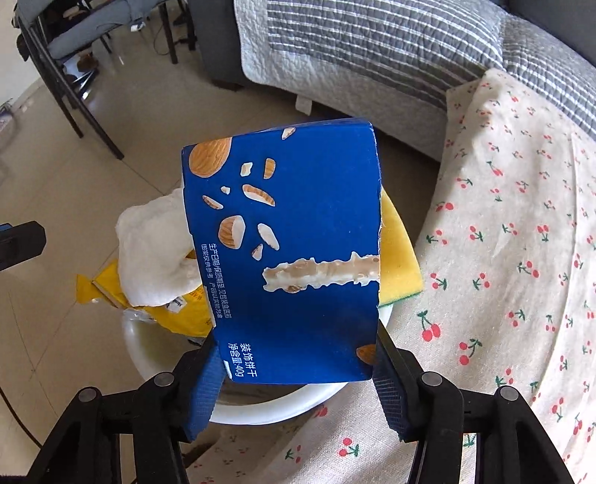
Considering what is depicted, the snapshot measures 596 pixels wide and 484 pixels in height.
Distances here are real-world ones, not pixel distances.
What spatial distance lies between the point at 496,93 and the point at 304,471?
14.61 inches

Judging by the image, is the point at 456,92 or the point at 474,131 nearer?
the point at 474,131

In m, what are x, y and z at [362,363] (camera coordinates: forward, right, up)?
(0.095, 0.024, -0.044)

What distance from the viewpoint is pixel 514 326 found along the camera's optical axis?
0.373 ft

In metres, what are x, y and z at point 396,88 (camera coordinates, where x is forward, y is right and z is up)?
(0.379, 0.168, 0.279)

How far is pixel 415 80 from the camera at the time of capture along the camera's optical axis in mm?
342

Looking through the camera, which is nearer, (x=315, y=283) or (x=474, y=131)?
(x=315, y=283)

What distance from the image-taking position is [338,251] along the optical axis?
0.083 meters

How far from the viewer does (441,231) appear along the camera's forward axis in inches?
5.72

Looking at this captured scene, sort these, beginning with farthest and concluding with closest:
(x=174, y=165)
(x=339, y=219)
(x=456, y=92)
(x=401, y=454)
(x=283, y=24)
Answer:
(x=174, y=165) > (x=283, y=24) > (x=456, y=92) > (x=401, y=454) > (x=339, y=219)

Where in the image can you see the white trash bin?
[268, 409]

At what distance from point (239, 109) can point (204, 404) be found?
0.813 m

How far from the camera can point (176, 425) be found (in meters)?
0.057

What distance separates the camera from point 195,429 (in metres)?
0.063

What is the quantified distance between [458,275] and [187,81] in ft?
3.715

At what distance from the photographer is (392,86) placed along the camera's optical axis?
382 millimetres

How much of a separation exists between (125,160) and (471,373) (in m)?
0.916

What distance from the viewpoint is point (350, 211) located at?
3.11 inches

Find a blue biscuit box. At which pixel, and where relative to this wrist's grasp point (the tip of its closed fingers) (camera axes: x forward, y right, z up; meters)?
(294, 252), offset (-0.045, -0.003, 0.036)
